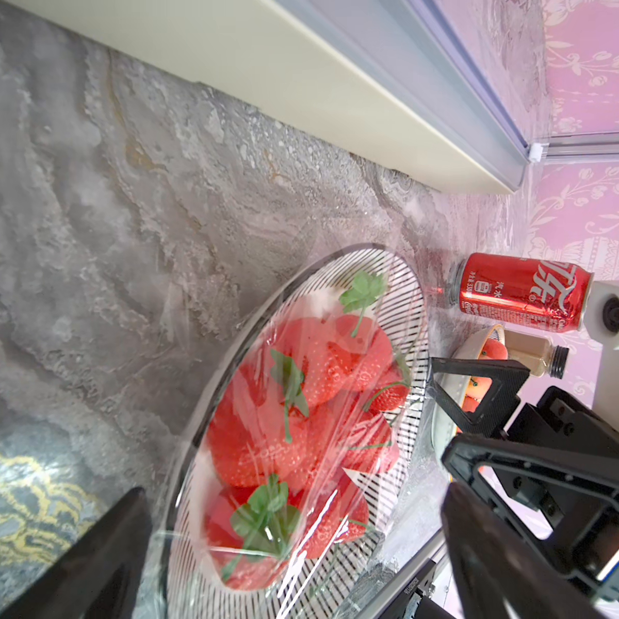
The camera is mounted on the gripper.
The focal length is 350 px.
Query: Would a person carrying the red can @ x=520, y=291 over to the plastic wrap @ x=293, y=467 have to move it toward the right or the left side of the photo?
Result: Left.
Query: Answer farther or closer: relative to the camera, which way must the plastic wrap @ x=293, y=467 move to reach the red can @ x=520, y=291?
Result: Farther.
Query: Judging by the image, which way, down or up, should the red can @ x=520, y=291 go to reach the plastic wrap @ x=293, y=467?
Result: Down.
